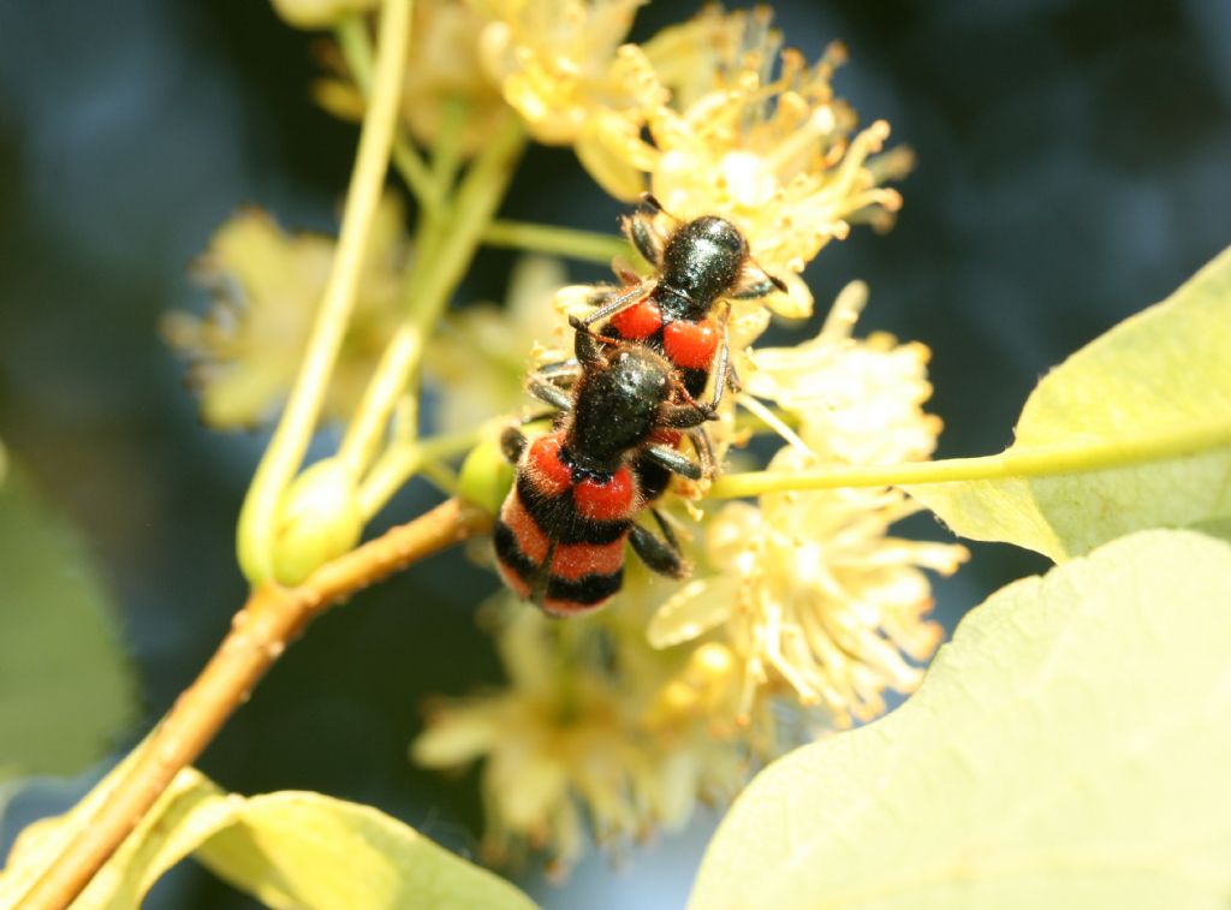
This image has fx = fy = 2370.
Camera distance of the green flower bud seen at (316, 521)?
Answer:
Around 0.114 m.
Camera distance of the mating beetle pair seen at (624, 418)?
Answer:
Around 0.111 m.
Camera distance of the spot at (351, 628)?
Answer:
Around 0.170 m.
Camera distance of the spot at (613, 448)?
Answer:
Around 0.111 m.
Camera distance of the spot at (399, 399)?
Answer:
Around 0.126 m.
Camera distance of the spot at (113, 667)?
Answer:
Around 0.133 m.
